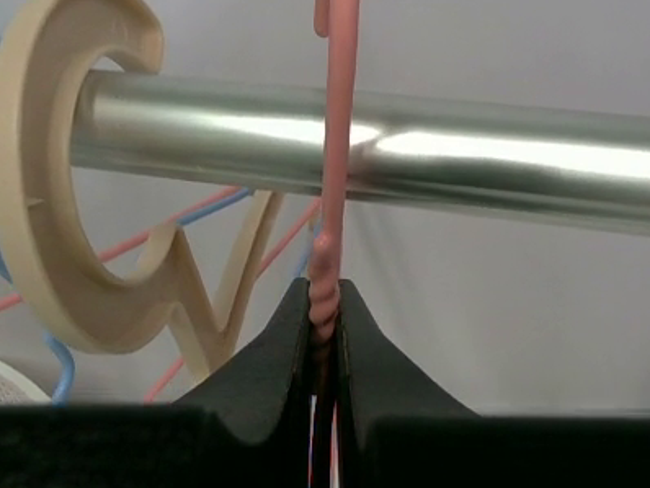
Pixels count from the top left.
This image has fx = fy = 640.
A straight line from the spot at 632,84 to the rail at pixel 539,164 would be 33.7 cm long.
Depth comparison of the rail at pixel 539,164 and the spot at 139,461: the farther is the rail at pixel 539,164.
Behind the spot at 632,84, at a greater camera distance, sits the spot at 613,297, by 14.3 cm.
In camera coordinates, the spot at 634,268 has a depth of 49.9 cm.
